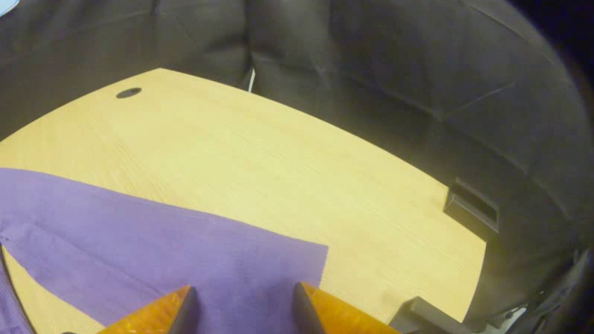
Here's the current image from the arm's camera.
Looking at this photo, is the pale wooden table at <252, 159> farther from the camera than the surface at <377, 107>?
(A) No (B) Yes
(A) No

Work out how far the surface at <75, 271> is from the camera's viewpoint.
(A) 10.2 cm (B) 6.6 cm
(A) 10.2 cm

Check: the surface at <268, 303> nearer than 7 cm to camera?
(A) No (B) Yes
(A) No

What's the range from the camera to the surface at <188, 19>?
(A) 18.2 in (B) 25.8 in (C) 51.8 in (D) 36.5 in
(A) 18.2 in

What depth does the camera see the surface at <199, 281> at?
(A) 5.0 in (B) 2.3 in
(A) 5.0 in

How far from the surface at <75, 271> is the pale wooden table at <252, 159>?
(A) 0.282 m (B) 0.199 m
(B) 0.199 m

